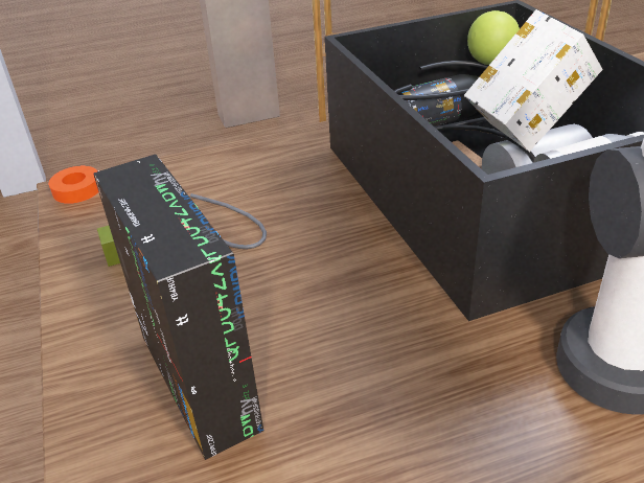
Quick one: depth of the box @ 184,300?
Options: 47 cm | 30 cm
Answer: 47 cm
Quick one: depth of the spot at 628,292?
Options: 54 cm | 16 cm | 29 cm
Answer: 54 cm
Quick one: depth of the spot at 86,236?
Options: 46 cm | 85 cm | 286 cm | 156 cm
Answer: 85 cm
Quick one: depth of the spot at 507,177?
Options: 60 cm | 221 cm | 115 cm
Answer: 60 cm
Quick one: depth of the spot at 275,181?
Options: 57 cm | 93 cm
Answer: 93 cm
Quick one: depth of the spot at 371,60?
Options: 201 cm | 92 cm
Answer: 92 cm
